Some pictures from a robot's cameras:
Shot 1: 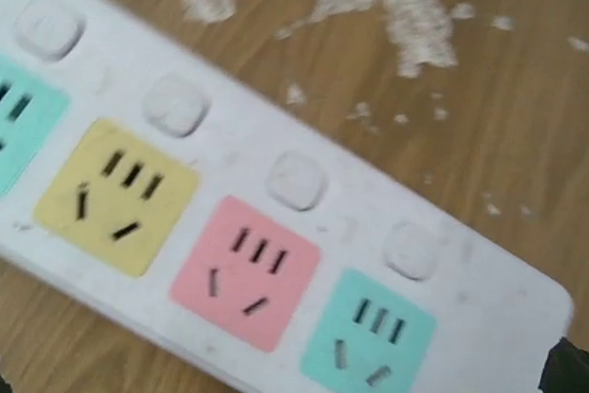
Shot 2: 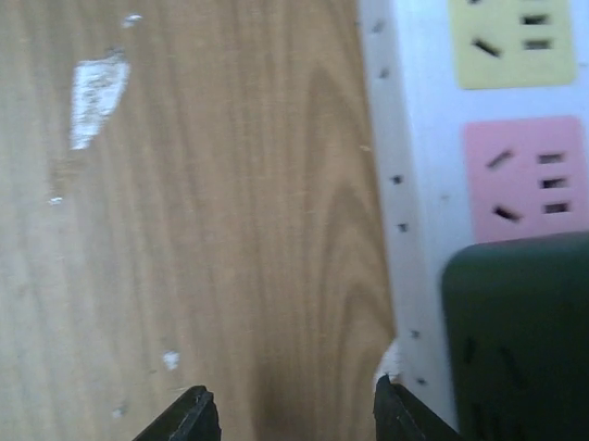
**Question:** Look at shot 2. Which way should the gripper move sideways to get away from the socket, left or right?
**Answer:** left

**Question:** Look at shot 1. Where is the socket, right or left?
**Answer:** left

